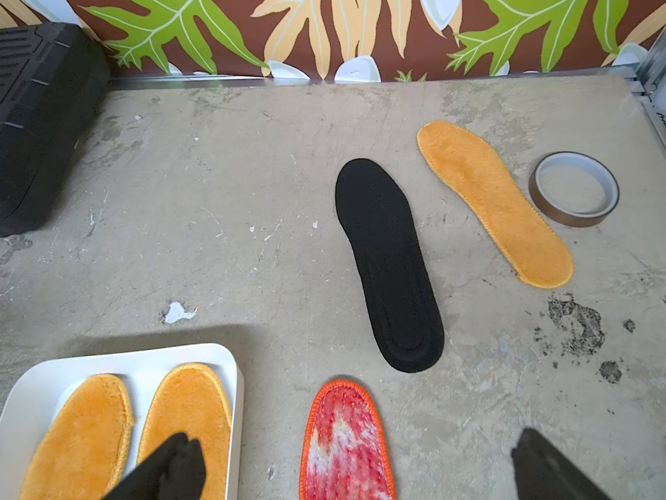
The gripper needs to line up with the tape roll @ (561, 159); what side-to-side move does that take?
right: 23.9 centimetres
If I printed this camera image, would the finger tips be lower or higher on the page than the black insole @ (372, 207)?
lower
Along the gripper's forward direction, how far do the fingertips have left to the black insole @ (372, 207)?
roughly 30.9 centimetres
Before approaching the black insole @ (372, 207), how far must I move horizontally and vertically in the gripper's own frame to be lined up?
right: 2.1 centimetres, then down: 4.8 centimetres
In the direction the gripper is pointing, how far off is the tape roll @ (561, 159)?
roughly 34.7 centimetres
